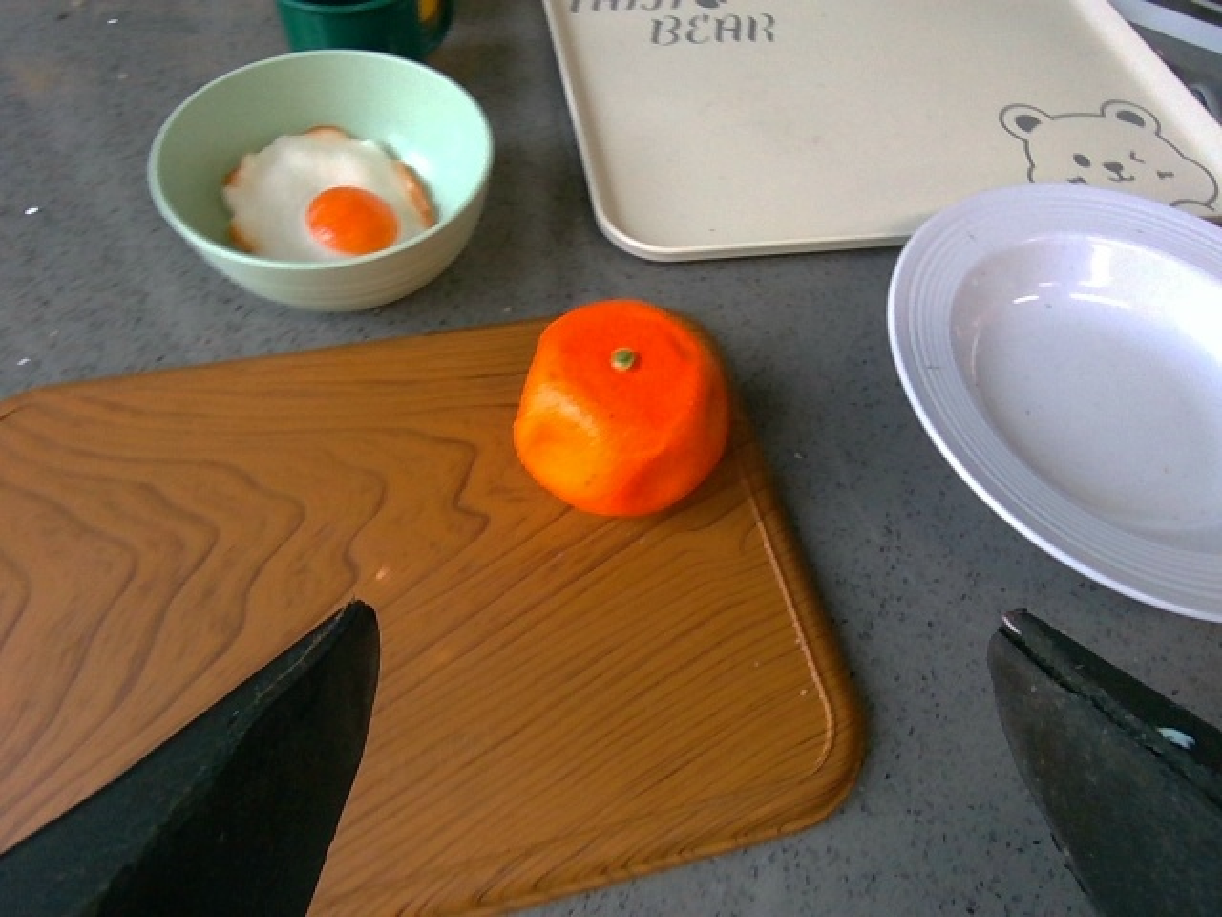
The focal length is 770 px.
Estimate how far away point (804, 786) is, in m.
0.235
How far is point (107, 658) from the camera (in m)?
0.234
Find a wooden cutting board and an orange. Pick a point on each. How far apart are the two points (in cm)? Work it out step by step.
Wooden cutting board: at (289, 612), depth ≈ 24.7 cm
Orange: at (625, 409), depth ≈ 23.2 cm
Difference across the image ≈ 12.6 cm
Depth difference = 24.7 - 23.2 = 1.5 cm
Total distance = sqrt(difference across the image^2 + depth difference^2) = sqrt(12.6^2 + 1.5^2) = 12.7 cm
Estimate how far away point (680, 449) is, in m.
0.237
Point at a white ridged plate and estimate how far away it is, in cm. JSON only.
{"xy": [1089, 383], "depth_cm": 32.9}
